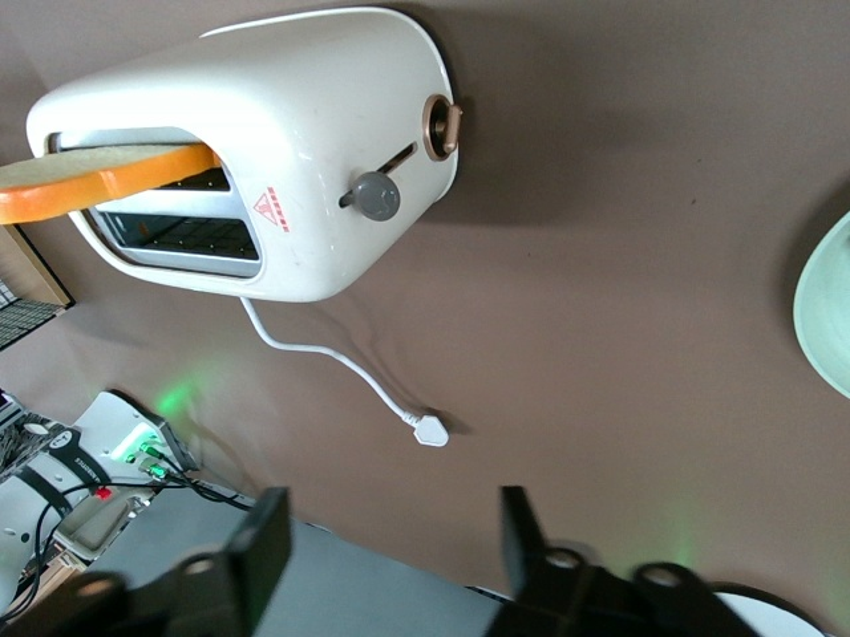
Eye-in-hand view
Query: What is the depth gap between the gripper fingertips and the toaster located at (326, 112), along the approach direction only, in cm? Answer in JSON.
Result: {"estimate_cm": 10}
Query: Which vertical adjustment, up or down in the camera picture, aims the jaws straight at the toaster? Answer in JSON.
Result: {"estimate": "up"}
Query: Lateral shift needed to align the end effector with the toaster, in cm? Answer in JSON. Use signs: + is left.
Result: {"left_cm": 4}
